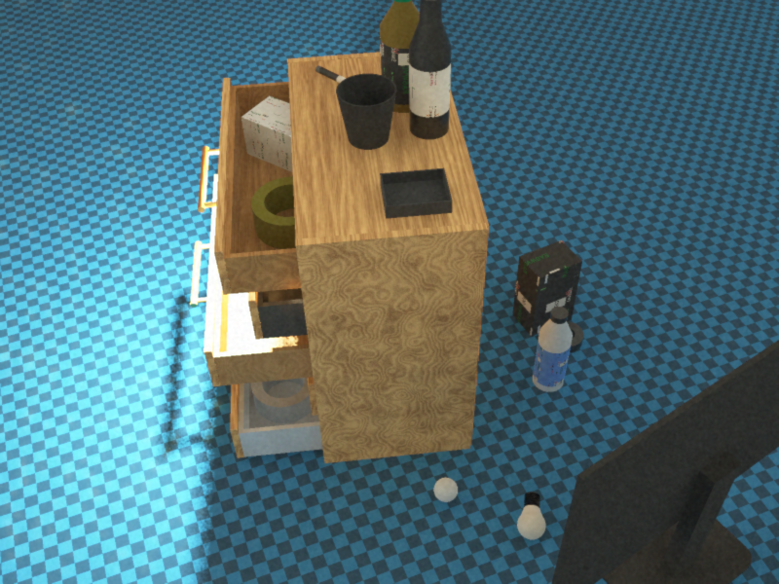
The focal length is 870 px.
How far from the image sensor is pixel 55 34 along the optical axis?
2584mm

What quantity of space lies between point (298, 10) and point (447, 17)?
0.46 m

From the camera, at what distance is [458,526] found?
141.8 centimetres

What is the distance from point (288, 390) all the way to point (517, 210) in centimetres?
70.7

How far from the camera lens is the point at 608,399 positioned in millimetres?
1592

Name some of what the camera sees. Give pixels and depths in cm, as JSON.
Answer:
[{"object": "ball", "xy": [445, 490], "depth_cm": 142.4}, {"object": "bottle", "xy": [552, 351], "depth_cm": 152.7}]

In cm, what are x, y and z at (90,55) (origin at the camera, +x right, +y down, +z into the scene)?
(-86.1, -67.9, 249.3)

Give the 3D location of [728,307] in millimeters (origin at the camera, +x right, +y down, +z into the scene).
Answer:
(684, 30, 1748)

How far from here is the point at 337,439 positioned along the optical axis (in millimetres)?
1462

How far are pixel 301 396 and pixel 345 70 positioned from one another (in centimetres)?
56.7

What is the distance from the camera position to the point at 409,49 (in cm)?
122.3

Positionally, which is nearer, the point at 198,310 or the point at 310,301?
the point at 310,301

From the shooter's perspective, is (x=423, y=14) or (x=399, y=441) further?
(x=399, y=441)

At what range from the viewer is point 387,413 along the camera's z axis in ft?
4.67

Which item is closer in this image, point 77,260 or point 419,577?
point 419,577

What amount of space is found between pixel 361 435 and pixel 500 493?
0.25 metres

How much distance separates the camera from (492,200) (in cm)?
200.0

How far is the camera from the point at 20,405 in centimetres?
161.2
